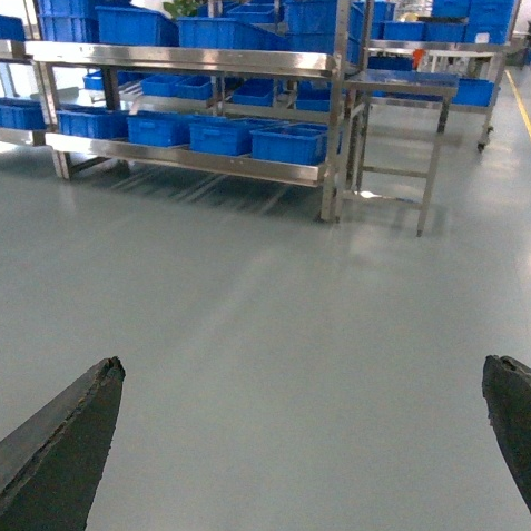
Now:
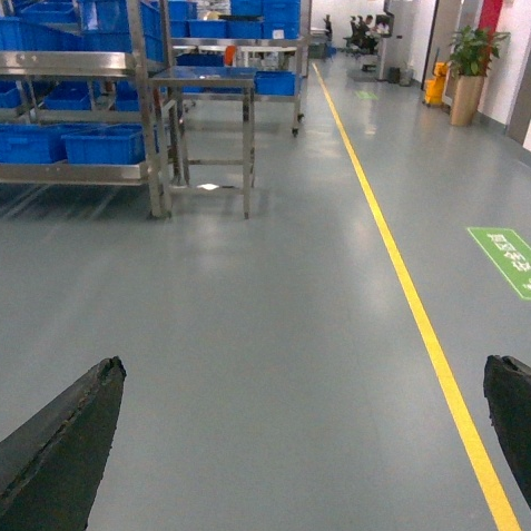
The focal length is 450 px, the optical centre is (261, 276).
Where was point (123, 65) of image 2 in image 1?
[322, 66]
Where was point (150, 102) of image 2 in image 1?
[341, 105]
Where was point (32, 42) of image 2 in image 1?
[241, 42]
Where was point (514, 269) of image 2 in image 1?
out of view
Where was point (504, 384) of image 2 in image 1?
on the gripper
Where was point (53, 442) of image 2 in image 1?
on the gripper
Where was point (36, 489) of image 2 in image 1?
on the gripper
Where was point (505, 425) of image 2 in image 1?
on the gripper
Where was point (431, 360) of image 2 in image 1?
out of view
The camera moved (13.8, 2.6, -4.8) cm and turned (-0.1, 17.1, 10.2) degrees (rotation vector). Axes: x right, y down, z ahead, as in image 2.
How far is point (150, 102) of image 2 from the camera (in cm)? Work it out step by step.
Match in image 1: (341, 105)
Lens distortion: small
With the camera's turn undone = (341, 105) rotated by (0.1, -17.1, -10.2) degrees = (175, 104)
Parallax in x = 175 − 150 = 25 px
Pixels from centre = 175 − 261 = -86 px
Depth = (focal length × move right − pixels from centre × move ahead) ÷ parallax = (450 × 13.8 − (-86) × (-4.8)) ÷ 25 = (6210 − 412.8) ÷ 25 = 5797.2 ÷ 25 = 231.9 cm
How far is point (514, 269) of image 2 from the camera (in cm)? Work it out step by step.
Match in image 1: out of view, so can't triangulate
Depth ≈ 216.7 cm
